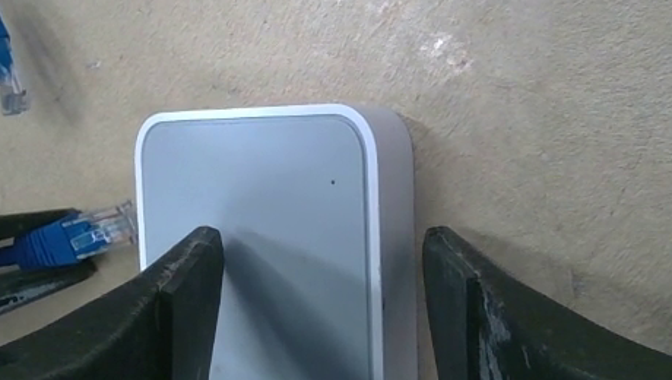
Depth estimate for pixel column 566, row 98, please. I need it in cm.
13.7 centimetres
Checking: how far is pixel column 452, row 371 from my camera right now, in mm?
114 millimetres
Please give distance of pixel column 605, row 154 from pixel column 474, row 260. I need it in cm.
3.9 centimetres
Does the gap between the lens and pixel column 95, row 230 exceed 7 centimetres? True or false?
true
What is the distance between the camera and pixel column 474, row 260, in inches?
4.8 inches
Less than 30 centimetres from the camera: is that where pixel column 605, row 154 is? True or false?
true
